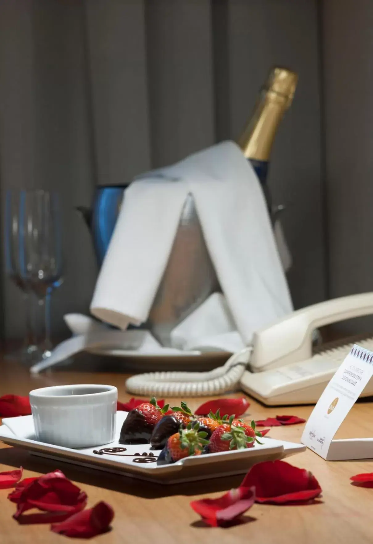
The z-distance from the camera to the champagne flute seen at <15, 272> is 1.47 meters.
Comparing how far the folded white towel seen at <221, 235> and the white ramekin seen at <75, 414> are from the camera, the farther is the folded white towel.
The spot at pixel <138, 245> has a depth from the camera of 1.28 meters.
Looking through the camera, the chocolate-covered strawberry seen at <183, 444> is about 0.82 meters away.
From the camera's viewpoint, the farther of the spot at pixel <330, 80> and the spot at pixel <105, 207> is the spot at pixel <330, 80>.
